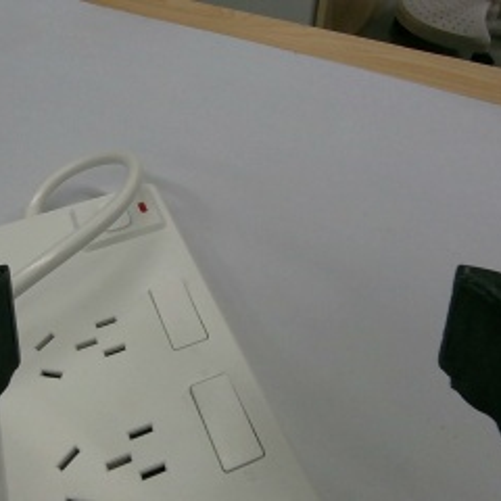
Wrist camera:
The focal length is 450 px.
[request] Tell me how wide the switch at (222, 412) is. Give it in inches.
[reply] 0.5 inches
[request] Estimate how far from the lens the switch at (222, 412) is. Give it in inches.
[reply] 5.7 inches
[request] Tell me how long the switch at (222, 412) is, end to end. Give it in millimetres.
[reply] 28 millimetres
